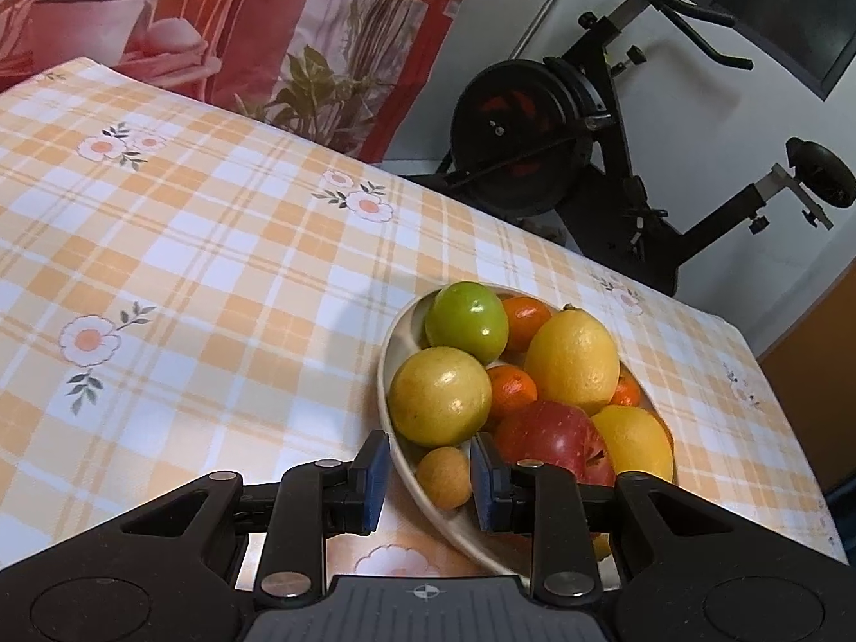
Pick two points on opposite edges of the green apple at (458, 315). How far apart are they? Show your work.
Real size ≈ 4.3 cm
Endpoints: (431, 306), (508, 333)
Size in the image = √((508 − 431)² + (333 − 306)²) = 82 px
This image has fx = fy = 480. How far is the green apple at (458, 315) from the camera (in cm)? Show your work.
Depth = focal length × real size ÷ size in the image = 480 × 4.3 ÷ 82 = 25.2 cm
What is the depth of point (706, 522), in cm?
7.0
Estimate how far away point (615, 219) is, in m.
1.134
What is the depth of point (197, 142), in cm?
32.0
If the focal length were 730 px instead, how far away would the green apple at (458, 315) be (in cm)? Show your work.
Depth = focal length × real size ÷ size in the image = 730 × 4.3 ÷ 82 = 38.3 cm
